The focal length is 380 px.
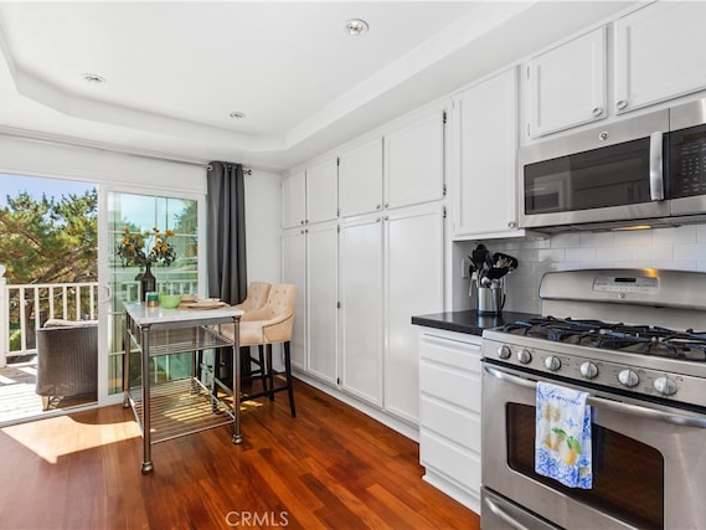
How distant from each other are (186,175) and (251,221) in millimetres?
796

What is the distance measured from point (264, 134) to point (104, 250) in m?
1.79

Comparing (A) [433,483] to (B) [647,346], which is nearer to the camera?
(B) [647,346]

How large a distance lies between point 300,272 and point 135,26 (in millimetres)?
2506

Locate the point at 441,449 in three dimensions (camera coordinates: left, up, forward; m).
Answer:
(-0.49, -1.02, 2.10)

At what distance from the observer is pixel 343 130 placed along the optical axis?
122 inches

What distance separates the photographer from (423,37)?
210 cm

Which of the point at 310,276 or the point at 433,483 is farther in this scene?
the point at 310,276

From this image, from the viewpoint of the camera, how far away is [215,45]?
2185 millimetres

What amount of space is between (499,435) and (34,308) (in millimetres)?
5373

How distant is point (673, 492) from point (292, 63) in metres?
2.71

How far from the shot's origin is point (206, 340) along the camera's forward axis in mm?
3221

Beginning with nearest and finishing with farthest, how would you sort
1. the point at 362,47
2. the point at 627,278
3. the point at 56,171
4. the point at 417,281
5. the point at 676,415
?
the point at 676,415 < the point at 627,278 < the point at 362,47 < the point at 417,281 < the point at 56,171

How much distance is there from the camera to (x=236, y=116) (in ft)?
10.6

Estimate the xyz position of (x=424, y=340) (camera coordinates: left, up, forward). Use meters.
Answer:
(-0.42, -0.44, 2.20)

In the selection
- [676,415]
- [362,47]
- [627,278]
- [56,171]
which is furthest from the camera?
[56,171]

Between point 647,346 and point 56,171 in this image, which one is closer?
point 647,346

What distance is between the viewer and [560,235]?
85.8 inches

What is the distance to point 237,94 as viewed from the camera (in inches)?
111

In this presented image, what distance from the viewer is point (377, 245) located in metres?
3.00

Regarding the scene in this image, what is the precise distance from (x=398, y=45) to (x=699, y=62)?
4.53ft

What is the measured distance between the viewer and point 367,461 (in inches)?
95.8

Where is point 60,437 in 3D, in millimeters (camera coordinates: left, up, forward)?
(2164, -1276, 2867)
